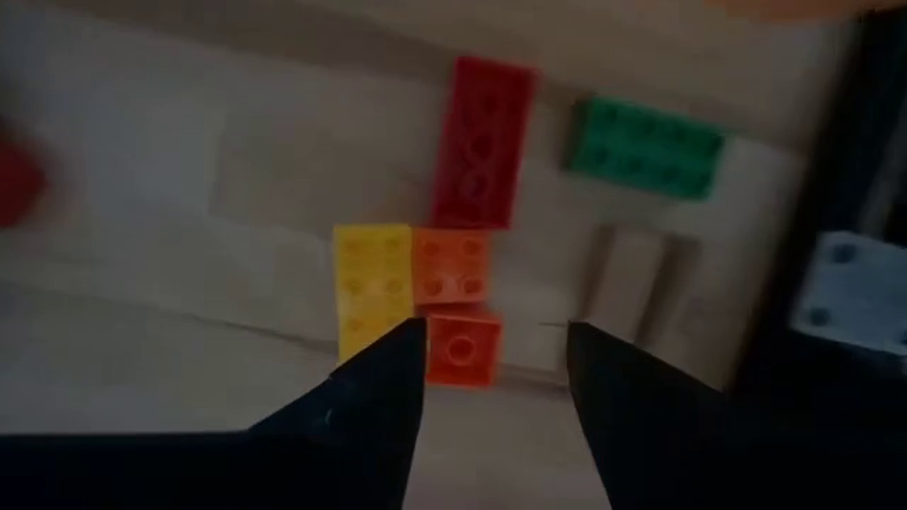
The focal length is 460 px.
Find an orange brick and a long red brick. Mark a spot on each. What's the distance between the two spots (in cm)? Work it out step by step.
Orange brick: pixel (461, 349), depth ~ 19.8 cm
Long red brick: pixel (482, 142), depth ~ 18.3 cm
Gap in the image plane ~ 8.6 cm
Depth gap = 19.8 - 18.3 = 1.5 cm
Straight-line distance = sqrt(gap in the image plane**2 + depth gap**2) = sqrt(8.6**2 + 1.5**2) = 8.7 cm
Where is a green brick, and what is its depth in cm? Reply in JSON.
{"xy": [648, 148], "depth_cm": 19.4}
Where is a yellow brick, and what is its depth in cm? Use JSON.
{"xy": [372, 288], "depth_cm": 19.0}
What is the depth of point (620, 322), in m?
0.212
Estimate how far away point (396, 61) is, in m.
0.193
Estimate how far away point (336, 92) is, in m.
0.193
